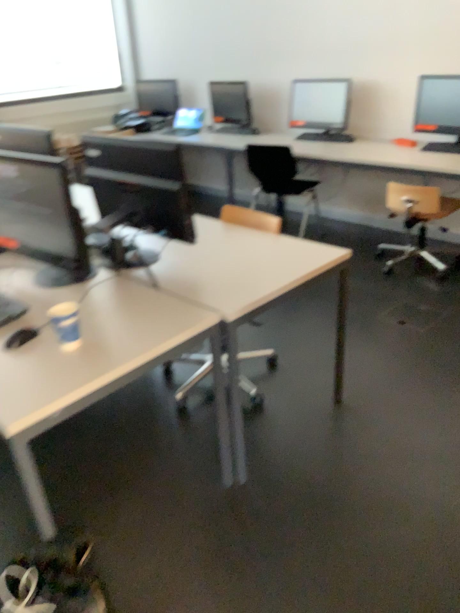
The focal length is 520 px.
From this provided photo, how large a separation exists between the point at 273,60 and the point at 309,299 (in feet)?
8.13

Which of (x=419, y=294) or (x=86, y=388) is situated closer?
(x=86, y=388)

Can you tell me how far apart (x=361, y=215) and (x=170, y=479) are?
128 inches

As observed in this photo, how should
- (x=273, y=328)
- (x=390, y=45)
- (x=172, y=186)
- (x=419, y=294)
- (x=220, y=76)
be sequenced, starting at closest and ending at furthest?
(x=172, y=186), (x=273, y=328), (x=419, y=294), (x=390, y=45), (x=220, y=76)

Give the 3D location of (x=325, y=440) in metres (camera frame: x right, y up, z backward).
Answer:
(0.40, -0.58, -2.14)

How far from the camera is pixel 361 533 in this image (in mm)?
1730

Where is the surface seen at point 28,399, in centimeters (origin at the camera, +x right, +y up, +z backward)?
(-49, -25, -127)

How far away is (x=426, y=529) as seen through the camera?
5.68 ft

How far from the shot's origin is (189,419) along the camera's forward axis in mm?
2318

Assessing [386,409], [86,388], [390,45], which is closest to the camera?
[86,388]

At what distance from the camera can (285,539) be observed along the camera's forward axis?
1725mm

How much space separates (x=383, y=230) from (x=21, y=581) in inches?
150

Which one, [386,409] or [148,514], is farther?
[386,409]

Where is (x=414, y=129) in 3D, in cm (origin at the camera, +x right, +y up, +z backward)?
(139, 127, -386)

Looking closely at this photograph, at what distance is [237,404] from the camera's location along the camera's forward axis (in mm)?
1856

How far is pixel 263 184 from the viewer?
4.32m

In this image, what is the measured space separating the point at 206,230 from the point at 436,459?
138 centimetres

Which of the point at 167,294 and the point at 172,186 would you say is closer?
the point at 167,294

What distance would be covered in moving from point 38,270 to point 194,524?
1.13 meters

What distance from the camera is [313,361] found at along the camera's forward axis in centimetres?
269

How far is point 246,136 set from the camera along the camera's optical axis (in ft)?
15.4

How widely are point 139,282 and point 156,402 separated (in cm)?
77

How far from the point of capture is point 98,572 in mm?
1635
